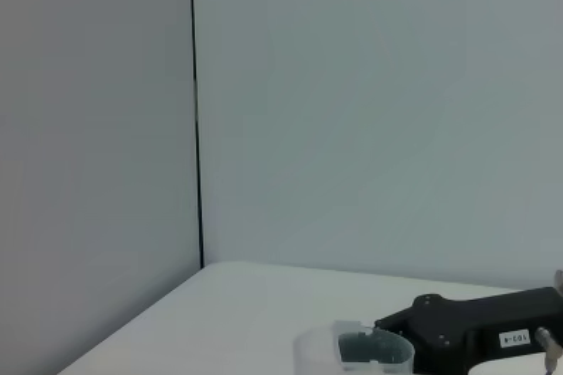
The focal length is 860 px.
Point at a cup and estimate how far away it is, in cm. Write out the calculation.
Location: (341, 364)
Opposite edges: (293, 351), (412, 374)
Size in the image = √((412 - 293)² + (374 - 351)²) = 121 px
Physical size ≈ 7.4 cm
Distance from the camera = focal length × physical size / size in the image = 860 × 7.4 / 121 = 52.6 cm
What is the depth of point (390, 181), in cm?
87.8
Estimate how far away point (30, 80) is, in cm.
65.2
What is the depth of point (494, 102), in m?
0.83
